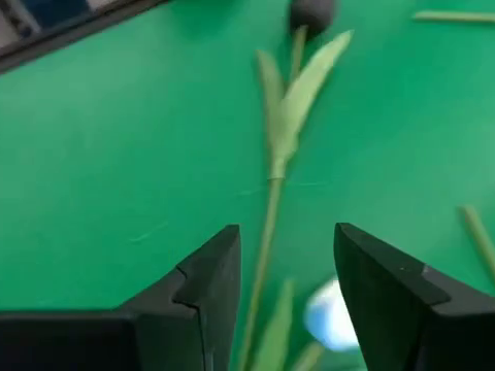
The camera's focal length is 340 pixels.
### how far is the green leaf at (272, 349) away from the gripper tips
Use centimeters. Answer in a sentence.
From the fingertips, the distance to the green leaf at (272, 349) comes to 9 centimeters.

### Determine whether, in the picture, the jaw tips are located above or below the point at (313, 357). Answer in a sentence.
In the picture, the jaw tips are above the point at (313, 357).

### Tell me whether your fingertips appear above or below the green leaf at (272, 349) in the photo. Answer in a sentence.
In the photo, the fingertips are above the green leaf at (272, 349).

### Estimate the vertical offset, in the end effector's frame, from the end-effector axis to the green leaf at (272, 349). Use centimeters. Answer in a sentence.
The TCP, moving up or down in the gripper's own frame to center on the green leaf at (272, 349), needs to go 9 centimeters down.

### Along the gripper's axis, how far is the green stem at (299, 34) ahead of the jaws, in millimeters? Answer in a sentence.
In the gripper's forward direction, the gap from the tips to the green stem at (299, 34) measures 165 millimeters.

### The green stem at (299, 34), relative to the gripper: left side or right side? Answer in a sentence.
In the photo, the green stem at (299, 34) is found to the right of the gripper.

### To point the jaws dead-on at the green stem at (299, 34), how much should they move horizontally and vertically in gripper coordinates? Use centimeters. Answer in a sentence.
The sideways and vertical offset from the gripper's axis to the green stem at (299, 34) is 3 centimeters right and 7 centimeters up.

